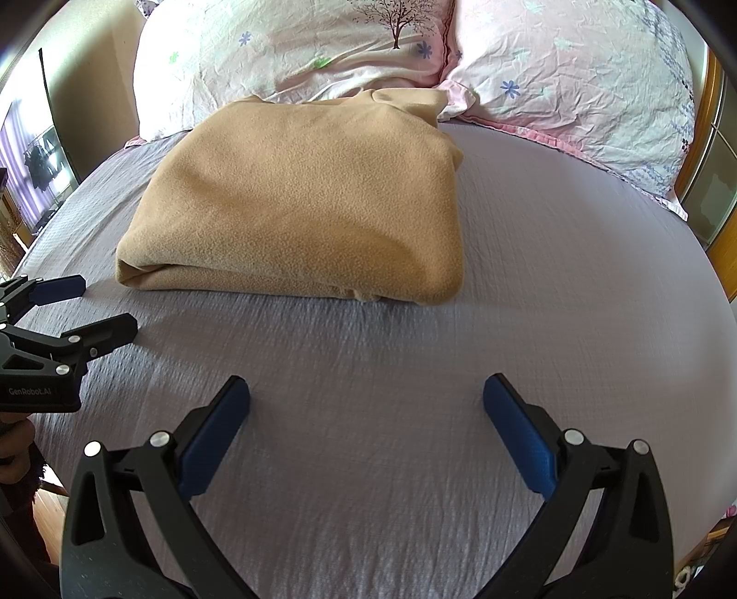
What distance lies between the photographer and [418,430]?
99 mm

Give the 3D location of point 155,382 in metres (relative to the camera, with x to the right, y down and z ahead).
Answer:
(-0.103, 0.038, 0.105)

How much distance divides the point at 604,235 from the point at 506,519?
0.24m

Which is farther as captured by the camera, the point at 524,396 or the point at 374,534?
the point at 524,396

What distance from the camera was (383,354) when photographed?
4.71 inches

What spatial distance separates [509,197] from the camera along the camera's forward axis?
7.89 inches

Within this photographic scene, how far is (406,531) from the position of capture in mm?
75

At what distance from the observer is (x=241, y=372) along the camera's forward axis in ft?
0.37

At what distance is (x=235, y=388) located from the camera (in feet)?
0.31

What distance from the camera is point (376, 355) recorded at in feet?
0.39

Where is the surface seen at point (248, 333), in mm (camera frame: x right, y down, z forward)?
(-56, 14, 124)

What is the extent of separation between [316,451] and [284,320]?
2.44 inches

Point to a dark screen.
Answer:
(55, 138)

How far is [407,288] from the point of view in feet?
0.34

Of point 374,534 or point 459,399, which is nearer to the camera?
point 374,534

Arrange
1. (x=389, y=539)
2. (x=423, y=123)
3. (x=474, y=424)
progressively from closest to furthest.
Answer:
(x=389, y=539) → (x=474, y=424) → (x=423, y=123)

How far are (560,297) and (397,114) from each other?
0.14 m

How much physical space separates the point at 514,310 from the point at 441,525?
0.353 feet
